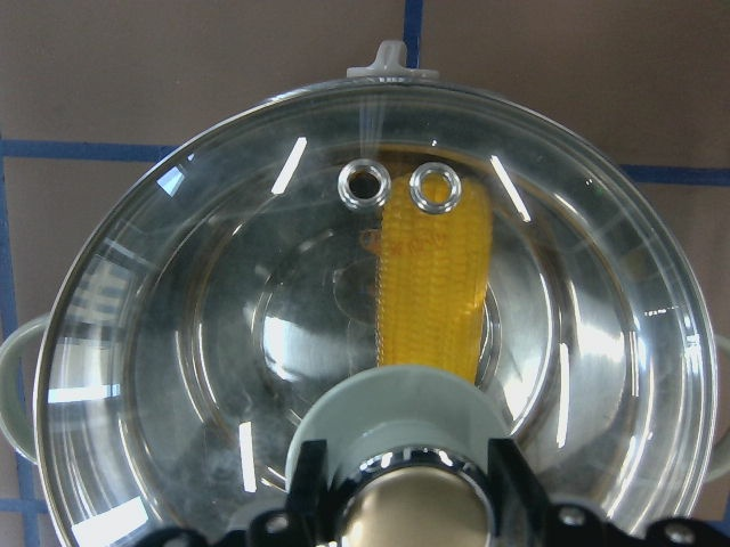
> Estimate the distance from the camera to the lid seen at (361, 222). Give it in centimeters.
~26.9 cm.
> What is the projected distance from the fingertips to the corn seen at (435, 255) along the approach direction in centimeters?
~7.3 cm.
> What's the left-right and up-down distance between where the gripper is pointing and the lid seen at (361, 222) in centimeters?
1.6 cm left, then 7.4 cm up.
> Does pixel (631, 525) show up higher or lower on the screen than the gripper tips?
Lower.
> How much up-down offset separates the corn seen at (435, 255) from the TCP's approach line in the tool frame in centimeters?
6.0 cm up.
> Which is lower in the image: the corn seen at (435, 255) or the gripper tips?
The gripper tips.
